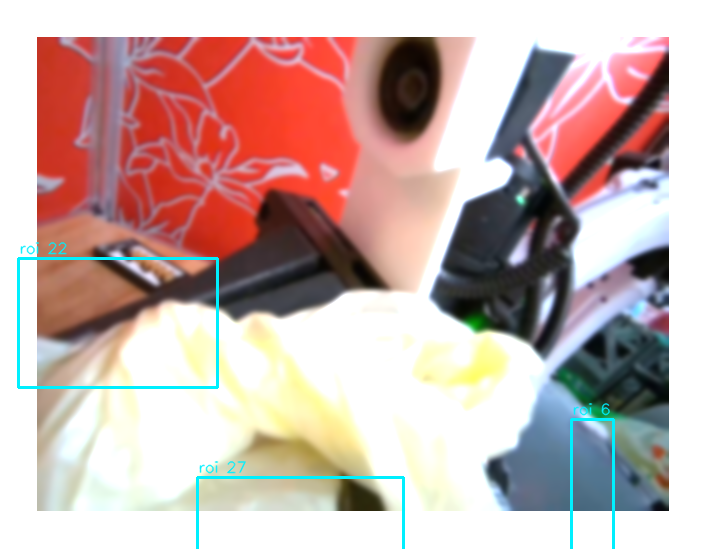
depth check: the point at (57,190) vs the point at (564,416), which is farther the point at (564,416)
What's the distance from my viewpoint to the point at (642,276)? approximately 29.5 cm
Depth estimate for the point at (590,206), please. approximately 26.6 cm
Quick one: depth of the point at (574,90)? approximately 49.6 cm
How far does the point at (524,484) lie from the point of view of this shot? approximately 45.4 cm
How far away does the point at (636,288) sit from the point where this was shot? approximately 30.4 cm
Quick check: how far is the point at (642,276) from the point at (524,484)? approximately 35.4 cm
